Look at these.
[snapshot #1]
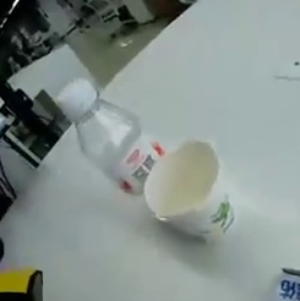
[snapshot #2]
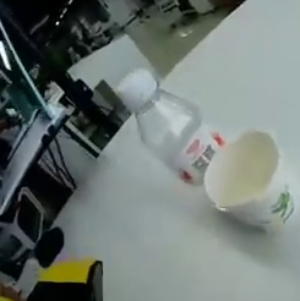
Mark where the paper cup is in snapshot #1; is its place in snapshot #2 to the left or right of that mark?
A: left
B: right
B
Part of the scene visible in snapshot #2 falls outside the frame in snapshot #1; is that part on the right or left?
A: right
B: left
B
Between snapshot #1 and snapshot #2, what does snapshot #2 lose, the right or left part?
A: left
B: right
B
